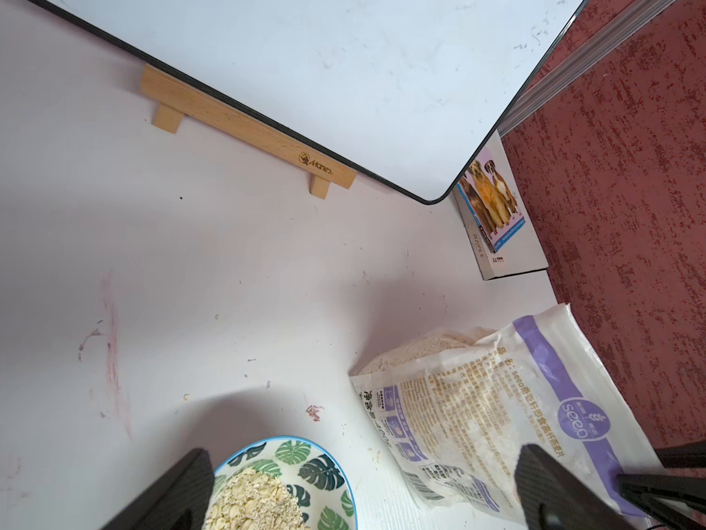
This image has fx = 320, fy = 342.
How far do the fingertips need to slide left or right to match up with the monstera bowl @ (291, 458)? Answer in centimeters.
5.4 centimeters left
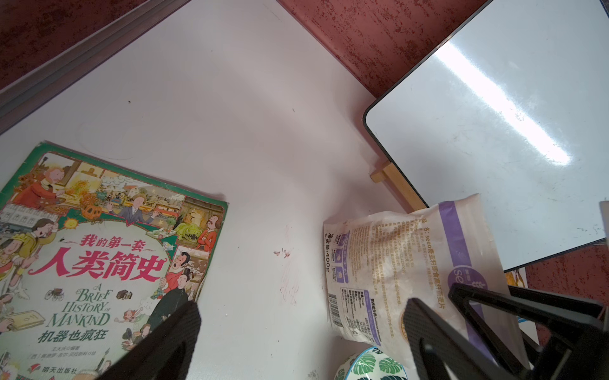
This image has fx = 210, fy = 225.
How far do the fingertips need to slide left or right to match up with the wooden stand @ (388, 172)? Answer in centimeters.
15.9 centimeters right
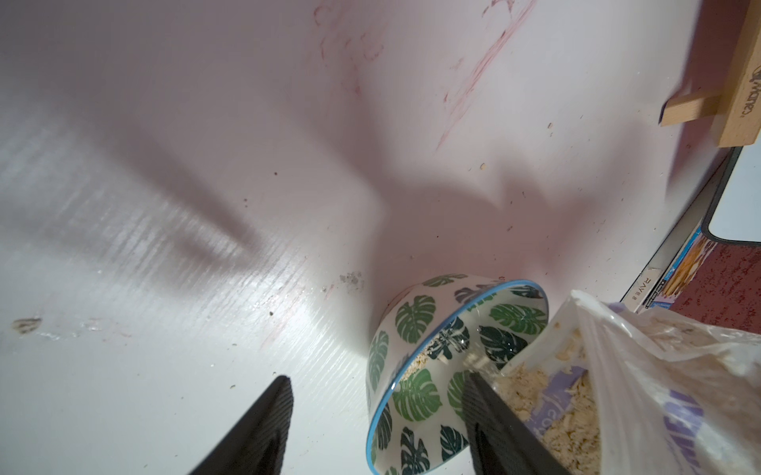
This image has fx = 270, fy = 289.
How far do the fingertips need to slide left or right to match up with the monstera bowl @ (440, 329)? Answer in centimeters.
2.5 centimeters right
